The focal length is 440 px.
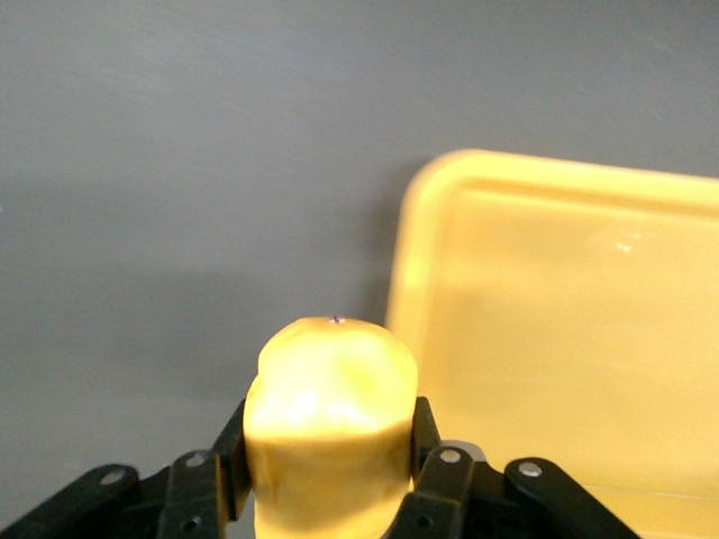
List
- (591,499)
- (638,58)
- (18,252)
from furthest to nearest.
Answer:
(18,252) > (638,58) > (591,499)

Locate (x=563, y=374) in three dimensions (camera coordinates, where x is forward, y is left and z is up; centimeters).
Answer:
(30.4, -14.1, -7.0)

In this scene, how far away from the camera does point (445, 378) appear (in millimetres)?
304

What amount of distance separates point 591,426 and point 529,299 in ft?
0.382

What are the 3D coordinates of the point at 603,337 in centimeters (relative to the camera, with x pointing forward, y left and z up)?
(29.5, -16.5, -4.3)

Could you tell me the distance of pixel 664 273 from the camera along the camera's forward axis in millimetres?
281

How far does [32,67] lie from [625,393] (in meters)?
0.432

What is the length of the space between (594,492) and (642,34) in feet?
1.051

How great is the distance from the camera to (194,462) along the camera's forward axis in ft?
0.376

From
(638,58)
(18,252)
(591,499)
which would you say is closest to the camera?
(591,499)

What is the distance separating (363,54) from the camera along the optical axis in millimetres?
243

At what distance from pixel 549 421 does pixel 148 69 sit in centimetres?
35.0

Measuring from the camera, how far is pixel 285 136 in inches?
10.14

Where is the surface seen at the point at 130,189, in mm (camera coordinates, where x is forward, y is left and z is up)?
(268, 144, 53)

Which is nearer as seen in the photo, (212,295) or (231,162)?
(231,162)

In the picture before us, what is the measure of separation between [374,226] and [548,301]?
0.412ft

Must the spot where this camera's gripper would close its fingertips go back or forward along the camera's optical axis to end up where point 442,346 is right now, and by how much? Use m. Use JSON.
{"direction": "forward", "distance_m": 0.131}

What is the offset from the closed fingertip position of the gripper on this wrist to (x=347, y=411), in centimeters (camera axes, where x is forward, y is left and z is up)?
(-3.7, -0.6, 2.2)

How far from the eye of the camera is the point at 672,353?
0.982ft

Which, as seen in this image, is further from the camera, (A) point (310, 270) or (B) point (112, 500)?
(A) point (310, 270)

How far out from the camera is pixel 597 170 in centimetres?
24.4

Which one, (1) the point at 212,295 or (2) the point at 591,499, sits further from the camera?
(1) the point at 212,295

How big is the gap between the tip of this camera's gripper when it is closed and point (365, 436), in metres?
0.041

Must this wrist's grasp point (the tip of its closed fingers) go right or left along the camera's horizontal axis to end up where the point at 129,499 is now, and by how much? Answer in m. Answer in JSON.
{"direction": "left", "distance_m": 0.046}

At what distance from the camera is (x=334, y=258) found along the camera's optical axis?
11.08 inches

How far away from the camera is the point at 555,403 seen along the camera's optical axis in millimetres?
312

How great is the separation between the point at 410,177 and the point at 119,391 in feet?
0.840
